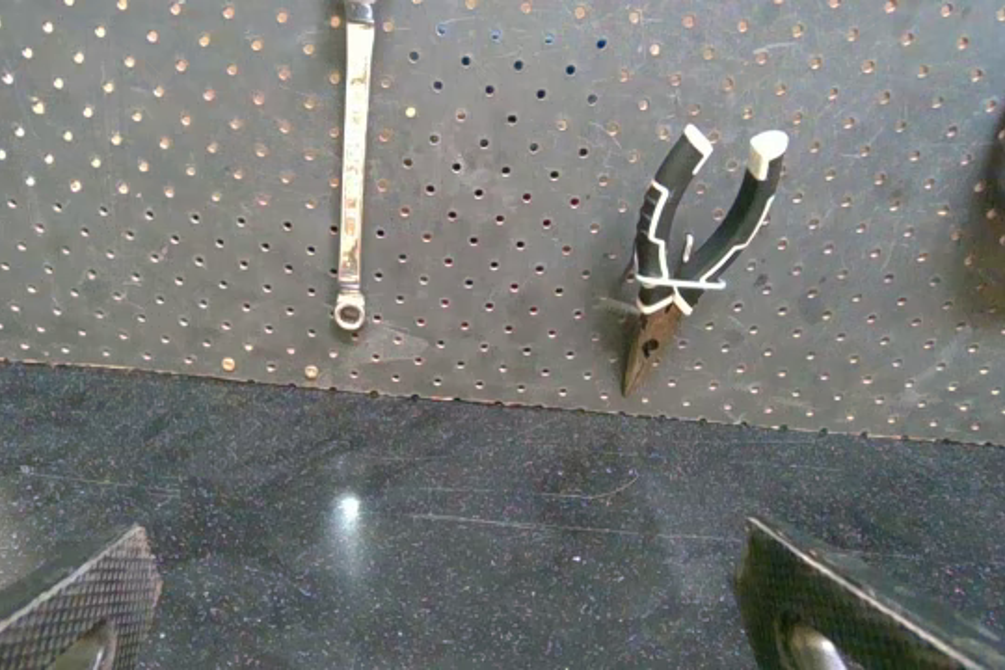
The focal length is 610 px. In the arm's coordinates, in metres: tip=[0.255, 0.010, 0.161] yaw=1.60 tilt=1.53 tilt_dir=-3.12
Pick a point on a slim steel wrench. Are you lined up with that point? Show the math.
Slim steel wrench: pixel (350, 168)
Where the gripper would land if lowered straight down: below the image
Gap right in the image ≈ -0.056 m
Gap up in the image ≈ 0.250 m
Image right, in the arm's axes = (cos(yaw), sin(yaw)) = (cos(1.60), sin(1.60)) = (-0.029, 1.000)
Image up, in the arm's axes = (-sin(yaw), cos(yaw)) = (-1.000, -0.029)
Move = gap right * image right + gap up * image up = -0.056 * (-0.029, 1.000) + 0.250 * (-1.000, -0.029) = (-0.248, -0.063) m
Target = tip + move = (0.255, 0.010) + (-0.248, -0.063) = (0.007, -0.053) m
Distance to move = sqrt((-0.248)^2 + (-0.063)^2) = 0.256 m
Lined up (within 0.02 m)? 0.256 >= 0.02, so no
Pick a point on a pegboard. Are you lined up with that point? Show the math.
Pegboard: pixel (127, 187)
Where the gripper would land if lowered straight down: below the image
Gap right in the image ≈ -0.182 m
Gap up in the image ≈ 0.254 m
Image right, in the arm's axes = (cos(yaw), sin(yaw)) = (cos(1.60), sin(1.60)) = (-0.029, 1.000)
Image up, in the arm's axes = (-sin(yaw), cos(yaw)) = (-1.000, -0.029)
Move = gap right * image right + gap up * image up = -0.182 * (-0.029, 1.000) + 0.254 * (-1.000, -0.029) = (-0.249, -0.189) m
Target = tip + move = (0.255, 0.010) + (-0.249, -0.189) = (0.006, -0.179) m
Distance to move = sqrt((-0.249)^2 + (-0.189)^2) = 0.313 m
Lined up (within 0.02 m)? 0.313 >= 0.02, so no
